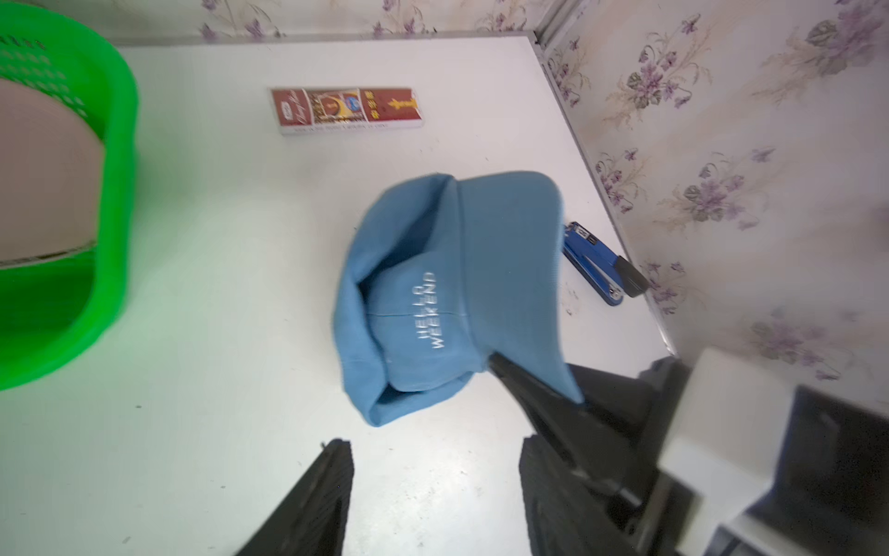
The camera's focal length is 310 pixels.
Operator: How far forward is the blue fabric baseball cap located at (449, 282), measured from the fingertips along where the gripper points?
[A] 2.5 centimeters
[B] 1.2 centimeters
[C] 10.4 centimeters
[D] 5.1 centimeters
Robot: [C] 10.4 centimeters
